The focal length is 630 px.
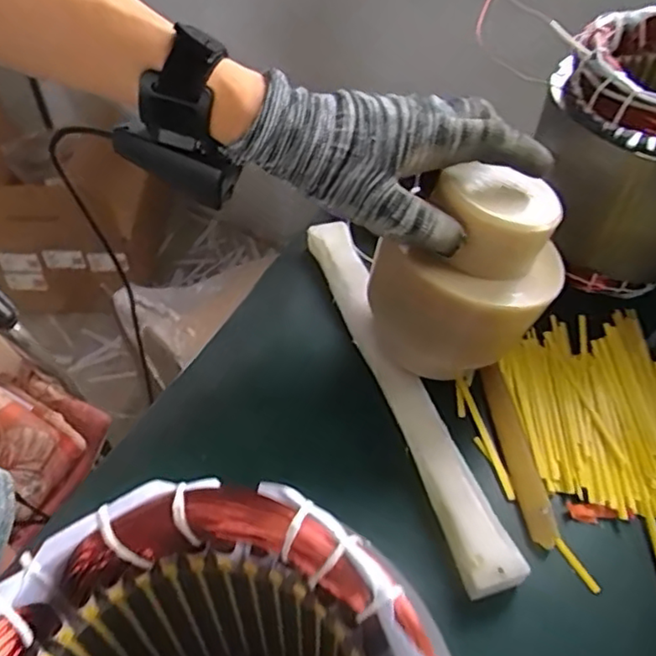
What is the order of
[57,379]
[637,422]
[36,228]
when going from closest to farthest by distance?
[637,422], [57,379], [36,228]

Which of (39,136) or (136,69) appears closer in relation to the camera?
(136,69)

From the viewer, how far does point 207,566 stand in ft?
0.704

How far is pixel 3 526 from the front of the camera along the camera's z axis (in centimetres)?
48.5

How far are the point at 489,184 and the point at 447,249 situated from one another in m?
0.052

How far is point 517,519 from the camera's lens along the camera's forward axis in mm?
378

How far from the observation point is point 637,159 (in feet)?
1.334

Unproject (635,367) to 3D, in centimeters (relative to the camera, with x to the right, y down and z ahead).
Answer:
(21.5, 2.7, 44.3)

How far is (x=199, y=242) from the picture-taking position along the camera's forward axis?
154.1 centimetres

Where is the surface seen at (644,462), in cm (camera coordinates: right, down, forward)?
(19.6, 8.3, 39.1)

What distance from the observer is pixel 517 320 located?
1.210 ft

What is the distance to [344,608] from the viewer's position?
20.1cm

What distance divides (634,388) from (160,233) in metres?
1.286

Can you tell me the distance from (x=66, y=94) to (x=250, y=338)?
1380mm

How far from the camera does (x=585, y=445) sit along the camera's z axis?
0.401 meters

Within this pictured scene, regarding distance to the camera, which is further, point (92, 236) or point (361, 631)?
point (92, 236)

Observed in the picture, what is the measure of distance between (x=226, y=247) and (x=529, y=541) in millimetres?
1268

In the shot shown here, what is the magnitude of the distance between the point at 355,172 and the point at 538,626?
10.77 inches

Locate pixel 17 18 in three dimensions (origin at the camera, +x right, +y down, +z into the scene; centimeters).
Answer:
(-14.5, -14.4, 29.4)

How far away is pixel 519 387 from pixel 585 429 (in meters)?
0.050

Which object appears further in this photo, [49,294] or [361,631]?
[49,294]

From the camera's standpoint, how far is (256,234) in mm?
1576

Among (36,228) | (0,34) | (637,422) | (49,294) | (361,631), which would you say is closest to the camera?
(361,631)
